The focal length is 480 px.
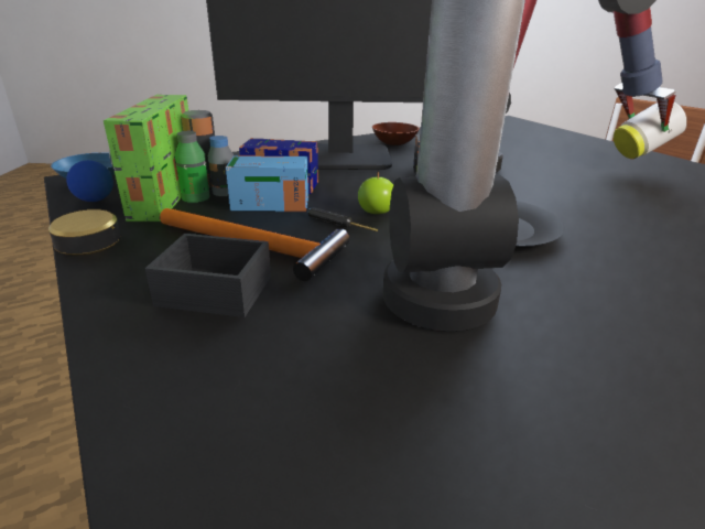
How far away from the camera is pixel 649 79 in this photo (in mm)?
888

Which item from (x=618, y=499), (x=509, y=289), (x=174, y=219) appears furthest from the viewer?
(x=174, y=219)

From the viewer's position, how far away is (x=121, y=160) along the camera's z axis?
704 mm

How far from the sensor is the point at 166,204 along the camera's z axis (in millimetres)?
775

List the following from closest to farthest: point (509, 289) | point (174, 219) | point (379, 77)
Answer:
point (509, 289), point (174, 219), point (379, 77)

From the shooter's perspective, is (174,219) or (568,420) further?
(174,219)

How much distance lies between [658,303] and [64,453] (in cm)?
162.0

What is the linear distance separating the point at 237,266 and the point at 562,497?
429 mm

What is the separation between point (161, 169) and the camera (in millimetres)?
750

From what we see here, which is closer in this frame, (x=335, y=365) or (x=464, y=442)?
(x=464, y=442)

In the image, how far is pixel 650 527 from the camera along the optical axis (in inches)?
12.83

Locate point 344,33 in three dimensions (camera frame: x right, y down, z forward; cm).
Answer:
(-1.6, -45.8, 94.8)

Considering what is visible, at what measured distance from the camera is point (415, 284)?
1.744ft

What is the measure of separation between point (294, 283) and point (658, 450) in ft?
1.319

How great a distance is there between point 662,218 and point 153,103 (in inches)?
34.30

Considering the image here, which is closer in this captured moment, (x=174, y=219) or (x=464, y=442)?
(x=464, y=442)

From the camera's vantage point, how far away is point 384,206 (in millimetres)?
766

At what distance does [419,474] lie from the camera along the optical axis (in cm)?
35.9

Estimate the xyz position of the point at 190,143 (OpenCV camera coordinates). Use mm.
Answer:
(-268, -199, 788)

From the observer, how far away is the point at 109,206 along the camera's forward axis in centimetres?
80.2

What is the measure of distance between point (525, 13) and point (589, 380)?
0.699 meters

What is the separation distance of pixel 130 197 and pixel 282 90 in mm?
418

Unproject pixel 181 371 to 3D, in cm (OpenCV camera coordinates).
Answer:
(-16.2, 10.2, 45.2)
